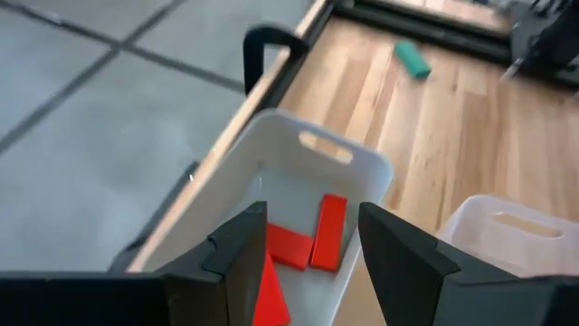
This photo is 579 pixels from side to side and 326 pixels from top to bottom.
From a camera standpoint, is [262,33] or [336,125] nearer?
[336,125]

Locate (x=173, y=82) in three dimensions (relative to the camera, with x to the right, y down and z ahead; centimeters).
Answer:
(-61.2, -42.8, 150.7)

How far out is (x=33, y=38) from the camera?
1.621 metres

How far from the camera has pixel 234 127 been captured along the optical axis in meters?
0.366

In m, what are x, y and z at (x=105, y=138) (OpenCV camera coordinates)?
(-0.832, -0.124, 1.298)

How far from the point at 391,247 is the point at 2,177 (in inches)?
63.43

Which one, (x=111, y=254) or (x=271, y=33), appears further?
(x=111, y=254)

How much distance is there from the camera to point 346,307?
0.877 feet

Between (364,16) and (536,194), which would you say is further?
(364,16)

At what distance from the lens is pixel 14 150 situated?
4.055 feet

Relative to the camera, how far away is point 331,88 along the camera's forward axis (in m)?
0.421

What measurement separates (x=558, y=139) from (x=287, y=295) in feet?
1.386

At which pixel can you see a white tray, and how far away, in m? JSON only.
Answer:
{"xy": [281, 172], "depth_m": 0.334}

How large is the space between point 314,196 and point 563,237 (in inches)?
10.82

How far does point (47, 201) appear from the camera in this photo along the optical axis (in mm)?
1125

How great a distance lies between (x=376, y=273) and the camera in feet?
0.297

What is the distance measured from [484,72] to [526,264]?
1.014 feet

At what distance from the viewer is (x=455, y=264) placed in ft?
0.208
